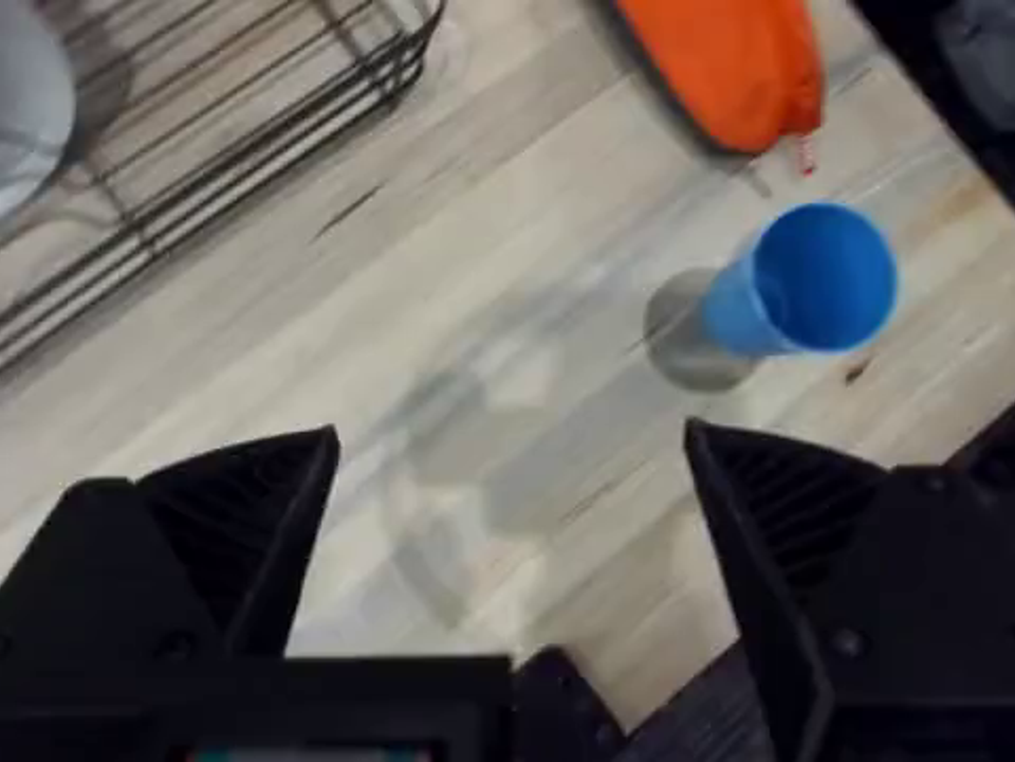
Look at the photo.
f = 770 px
Judging by the image, how wide do you think the small blue plastic cup at (798,297) is, in mm? Roughly is fine.

Approx. 93 millimetres

How far does the rack at (229,85) lie from the point of view of this shot, in mm? Roughly is fine.

Approx. 473 millimetres

